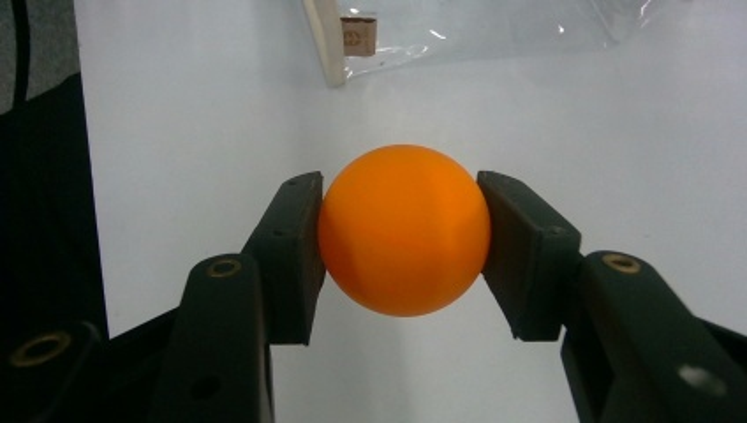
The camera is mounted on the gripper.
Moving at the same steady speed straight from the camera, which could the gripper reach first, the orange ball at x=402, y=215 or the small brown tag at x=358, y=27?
the orange ball
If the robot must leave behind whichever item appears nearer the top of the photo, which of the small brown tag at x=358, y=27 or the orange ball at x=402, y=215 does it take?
the orange ball
